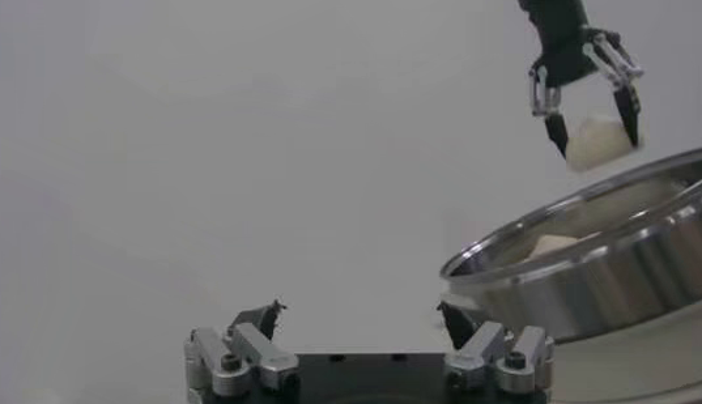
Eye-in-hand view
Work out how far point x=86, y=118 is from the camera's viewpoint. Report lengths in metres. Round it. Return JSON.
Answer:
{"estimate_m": 0.72}
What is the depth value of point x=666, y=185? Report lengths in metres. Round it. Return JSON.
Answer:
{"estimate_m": 0.47}
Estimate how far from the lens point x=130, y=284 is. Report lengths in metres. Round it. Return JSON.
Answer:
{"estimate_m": 0.71}
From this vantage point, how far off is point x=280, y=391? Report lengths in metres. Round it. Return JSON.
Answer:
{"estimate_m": 0.15}
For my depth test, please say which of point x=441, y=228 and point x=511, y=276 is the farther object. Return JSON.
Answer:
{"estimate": "point x=441, y=228"}
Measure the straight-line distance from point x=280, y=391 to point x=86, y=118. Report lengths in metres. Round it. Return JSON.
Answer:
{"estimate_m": 0.74}
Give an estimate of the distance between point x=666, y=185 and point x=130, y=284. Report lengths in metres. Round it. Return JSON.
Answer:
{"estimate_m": 0.77}
